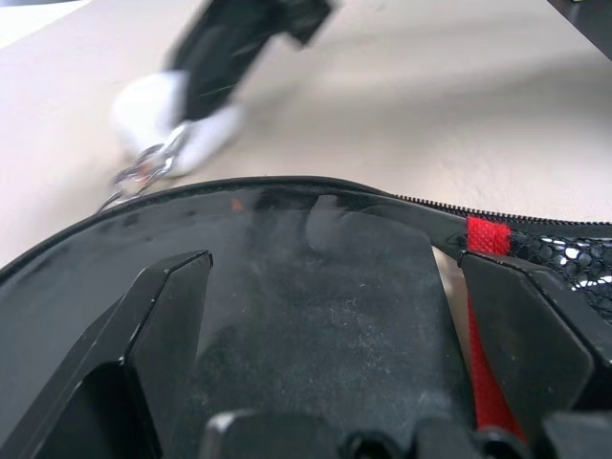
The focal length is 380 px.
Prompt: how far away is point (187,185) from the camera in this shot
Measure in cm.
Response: 16.2 centimetres

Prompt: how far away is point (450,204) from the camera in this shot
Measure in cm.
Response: 15.7 centimetres

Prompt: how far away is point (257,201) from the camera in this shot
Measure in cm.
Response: 14.9 centimetres

